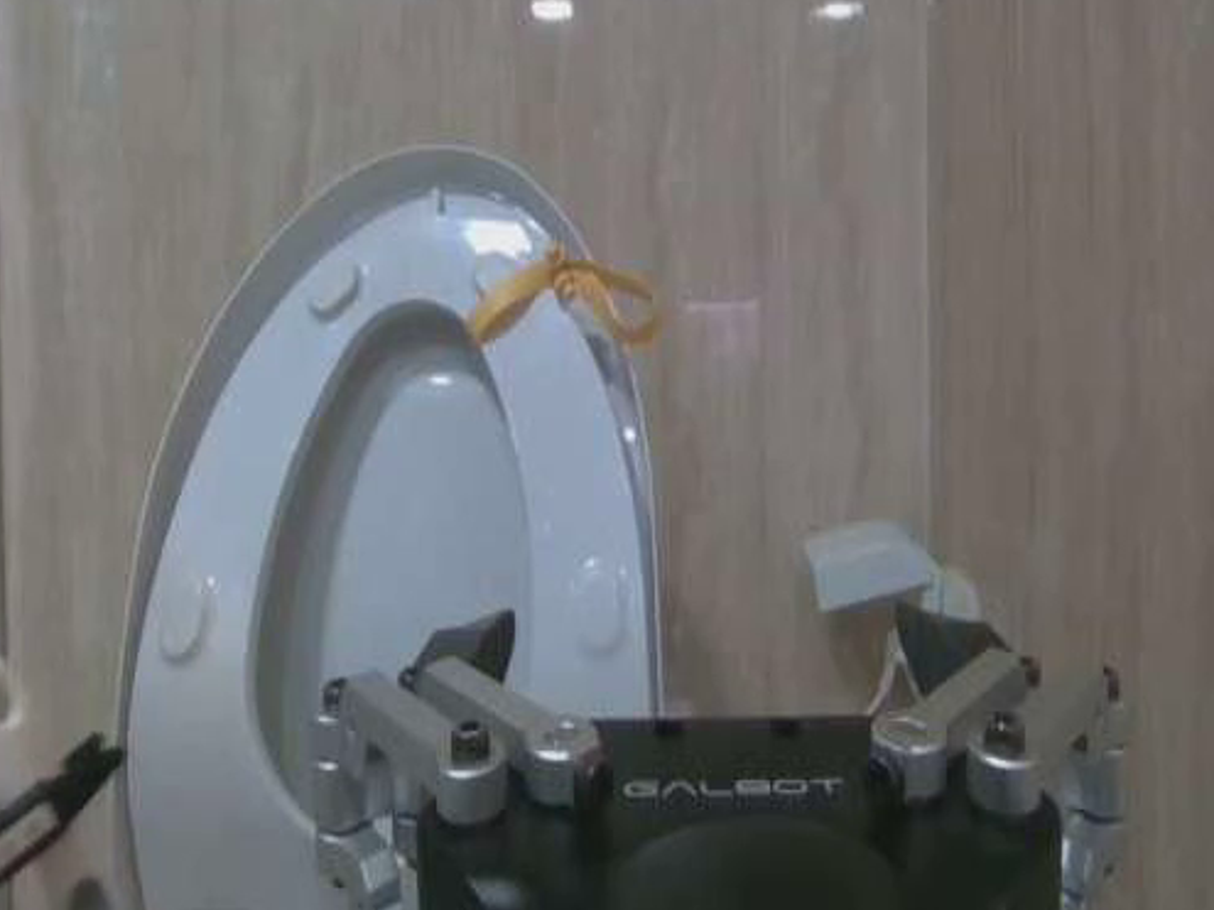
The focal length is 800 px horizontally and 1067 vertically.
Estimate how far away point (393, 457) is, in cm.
63.6
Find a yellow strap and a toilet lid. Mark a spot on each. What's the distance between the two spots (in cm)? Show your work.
Yellow strap: pixel (587, 280), depth ≈ 61.3 cm
Toilet lid: pixel (374, 481), depth ≈ 63.3 cm
Gap across the image ≈ 20.9 cm
Depth gap = 63.3 - 61.3 = 2.0 cm
Total distance = √(gap across the image² + depth gap²) = √(20.9² + 2.0²) = 21.0 cm
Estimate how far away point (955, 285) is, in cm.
81.0
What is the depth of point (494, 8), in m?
0.89
